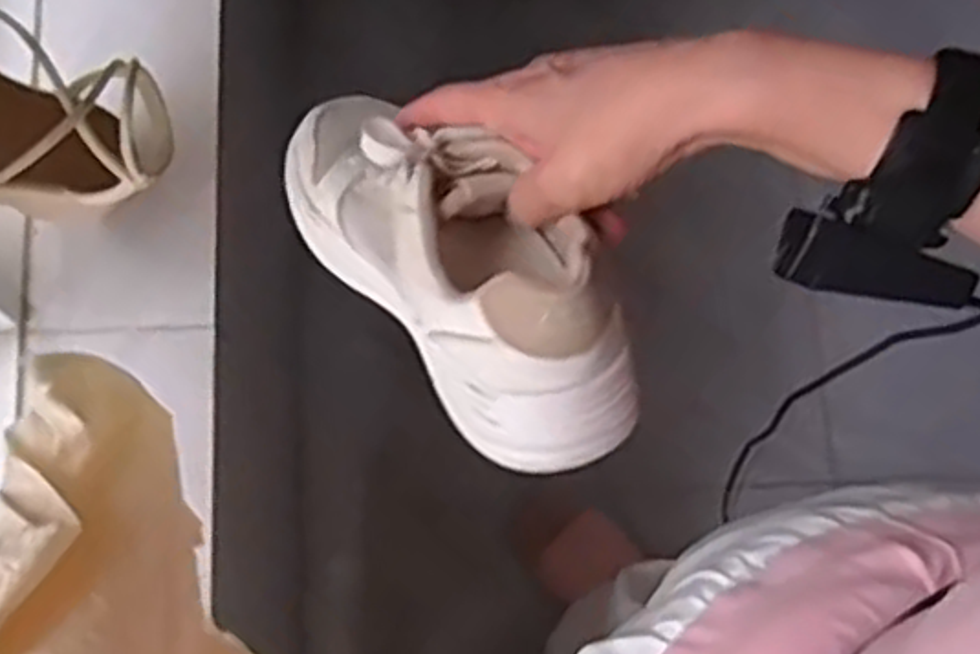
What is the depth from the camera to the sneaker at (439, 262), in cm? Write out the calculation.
Edges: (332, 99), (619, 449)
True size across the line of sight ≈ 20.9 cm
Apparent size = sqrt((619 - 332)^2 + (449 - 99)^2) = 453 px
Focal length ≈ 1140 px
Distance = focal length * true size / apparent size = 1140 * 20.9 / 453 = 52.6 cm
